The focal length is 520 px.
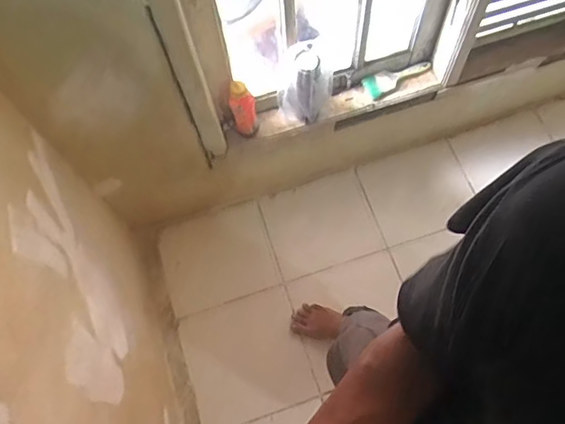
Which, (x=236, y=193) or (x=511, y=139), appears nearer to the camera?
(x=236, y=193)

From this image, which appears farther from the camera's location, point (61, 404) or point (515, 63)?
point (515, 63)

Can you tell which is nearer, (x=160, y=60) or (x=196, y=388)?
(x=160, y=60)

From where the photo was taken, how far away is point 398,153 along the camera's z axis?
144.6 centimetres

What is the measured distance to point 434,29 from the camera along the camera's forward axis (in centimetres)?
115.6

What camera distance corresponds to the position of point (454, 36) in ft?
3.892

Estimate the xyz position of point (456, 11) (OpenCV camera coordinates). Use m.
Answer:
(0.380, -0.440, 1.111)

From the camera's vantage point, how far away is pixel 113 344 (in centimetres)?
99.8

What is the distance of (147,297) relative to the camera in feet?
4.110

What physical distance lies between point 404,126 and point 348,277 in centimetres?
42.1

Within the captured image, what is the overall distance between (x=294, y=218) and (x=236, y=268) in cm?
21.4

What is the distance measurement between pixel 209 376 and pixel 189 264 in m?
0.328

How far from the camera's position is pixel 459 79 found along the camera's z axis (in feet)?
4.223

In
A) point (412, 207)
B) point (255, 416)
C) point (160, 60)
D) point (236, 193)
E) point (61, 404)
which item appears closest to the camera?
point (61, 404)

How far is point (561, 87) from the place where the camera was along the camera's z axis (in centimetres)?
143.2

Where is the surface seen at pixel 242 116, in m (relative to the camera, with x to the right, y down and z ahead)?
(-0.088, -0.215, 1.170)

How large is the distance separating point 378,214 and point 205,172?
0.548 meters

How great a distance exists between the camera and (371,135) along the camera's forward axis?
1331 mm

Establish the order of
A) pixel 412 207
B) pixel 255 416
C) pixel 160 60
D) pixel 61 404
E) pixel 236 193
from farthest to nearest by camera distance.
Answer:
pixel 412 207, pixel 236 193, pixel 255 416, pixel 160 60, pixel 61 404

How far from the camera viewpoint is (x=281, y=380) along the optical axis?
4.081ft

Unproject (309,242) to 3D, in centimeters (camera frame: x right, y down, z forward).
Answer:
(8.1, 8.7, 150.1)

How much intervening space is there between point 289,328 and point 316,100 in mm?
557

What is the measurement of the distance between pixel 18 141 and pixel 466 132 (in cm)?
116.0
